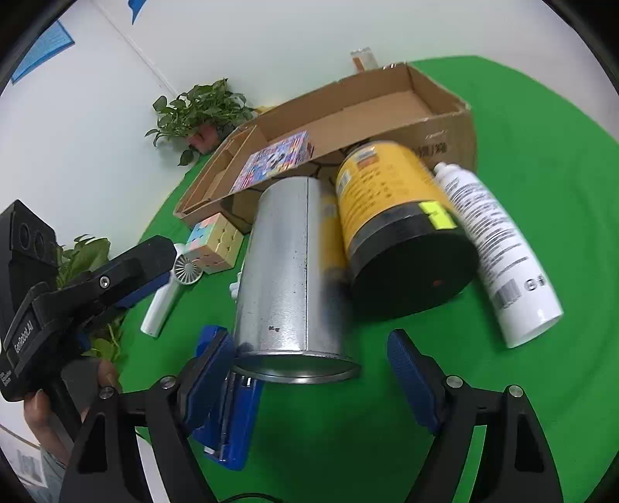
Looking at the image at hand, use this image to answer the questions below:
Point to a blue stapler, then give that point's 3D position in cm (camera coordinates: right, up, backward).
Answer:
[228,410], at (-7.4, -12.6, -17.6)

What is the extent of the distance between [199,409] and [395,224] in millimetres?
115

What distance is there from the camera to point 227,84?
0.79 meters

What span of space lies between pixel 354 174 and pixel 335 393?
0.16m

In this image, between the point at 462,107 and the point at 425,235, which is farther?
the point at 462,107

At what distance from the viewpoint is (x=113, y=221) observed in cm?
64.6

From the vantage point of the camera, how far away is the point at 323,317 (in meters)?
0.13

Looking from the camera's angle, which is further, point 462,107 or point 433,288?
point 462,107

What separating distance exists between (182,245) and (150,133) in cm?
84.2

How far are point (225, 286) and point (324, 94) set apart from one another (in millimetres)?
448

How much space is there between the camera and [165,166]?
0.84m

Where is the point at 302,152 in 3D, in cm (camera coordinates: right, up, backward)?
(-1.5, 17.7, -33.7)

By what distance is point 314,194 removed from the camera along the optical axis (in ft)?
0.62

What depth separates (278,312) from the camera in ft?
0.42

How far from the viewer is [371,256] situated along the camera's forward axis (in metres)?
0.11

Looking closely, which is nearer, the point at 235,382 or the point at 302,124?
the point at 235,382

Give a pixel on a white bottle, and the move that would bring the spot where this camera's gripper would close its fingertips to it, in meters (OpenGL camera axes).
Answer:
[499, 255], offset (0.119, 0.044, 0.011)

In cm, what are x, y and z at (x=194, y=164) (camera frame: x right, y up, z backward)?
(-55.7, 49.2, -95.8)

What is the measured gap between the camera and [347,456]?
0.12 m
